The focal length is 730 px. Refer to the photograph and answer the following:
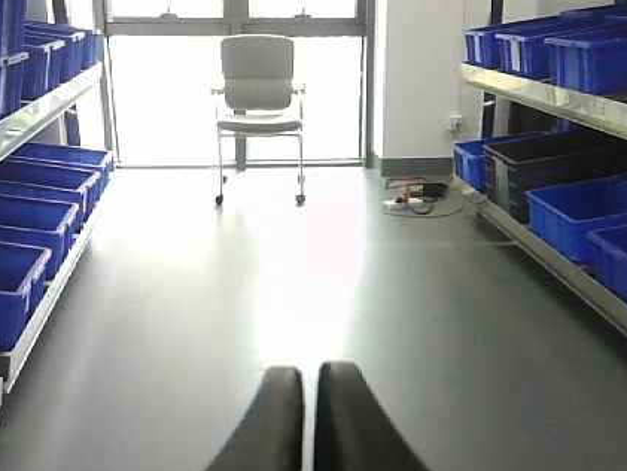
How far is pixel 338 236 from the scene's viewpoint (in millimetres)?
3366

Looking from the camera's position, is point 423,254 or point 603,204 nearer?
point 603,204

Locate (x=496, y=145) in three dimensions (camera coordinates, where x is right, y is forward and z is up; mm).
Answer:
(774, 3108, 380)

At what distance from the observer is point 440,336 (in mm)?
2367

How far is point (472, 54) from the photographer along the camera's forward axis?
10.970 ft

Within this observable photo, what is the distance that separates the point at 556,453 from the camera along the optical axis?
1.76 metres

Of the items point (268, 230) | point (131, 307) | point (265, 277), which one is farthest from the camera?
point (268, 230)

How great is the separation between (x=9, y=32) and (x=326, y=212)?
2160mm

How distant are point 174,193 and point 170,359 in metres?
2.02

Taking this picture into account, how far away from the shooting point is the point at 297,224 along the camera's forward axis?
11.659 feet

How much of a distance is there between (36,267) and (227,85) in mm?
2452

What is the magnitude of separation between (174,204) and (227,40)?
0.99 metres

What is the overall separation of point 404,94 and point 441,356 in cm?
246.0

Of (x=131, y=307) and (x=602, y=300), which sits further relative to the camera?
(x=131, y=307)

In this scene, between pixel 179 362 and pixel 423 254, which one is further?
pixel 423 254

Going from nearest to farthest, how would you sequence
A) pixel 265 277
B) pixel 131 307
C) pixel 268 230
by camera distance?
1. pixel 131 307
2. pixel 265 277
3. pixel 268 230

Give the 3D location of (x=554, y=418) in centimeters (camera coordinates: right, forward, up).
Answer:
(62.0, 190.4, -46.9)

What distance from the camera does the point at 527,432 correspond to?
6.046 ft

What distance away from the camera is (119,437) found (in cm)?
183.1

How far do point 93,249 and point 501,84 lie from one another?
185.4 cm

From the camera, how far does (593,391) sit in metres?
2.02

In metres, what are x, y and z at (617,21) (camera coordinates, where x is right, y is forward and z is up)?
(1.075, 2.619, 0.757)

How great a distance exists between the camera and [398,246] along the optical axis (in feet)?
10.53
